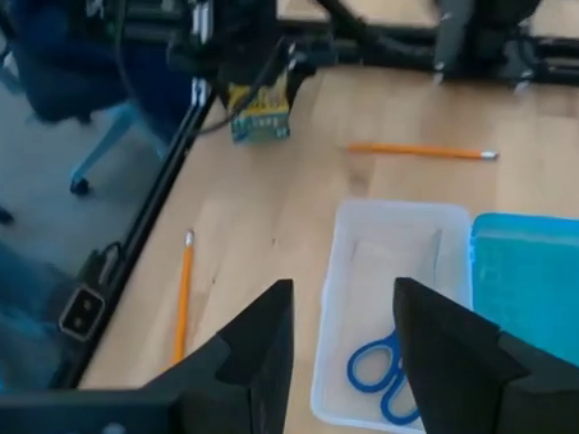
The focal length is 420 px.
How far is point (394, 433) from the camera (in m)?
0.354
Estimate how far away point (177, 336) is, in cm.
41.2
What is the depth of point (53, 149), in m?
1.648
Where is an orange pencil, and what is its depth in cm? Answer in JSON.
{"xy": [422, 151], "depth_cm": 50.3}
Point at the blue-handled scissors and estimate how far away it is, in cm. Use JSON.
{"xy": [385, 345], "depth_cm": 38.5}
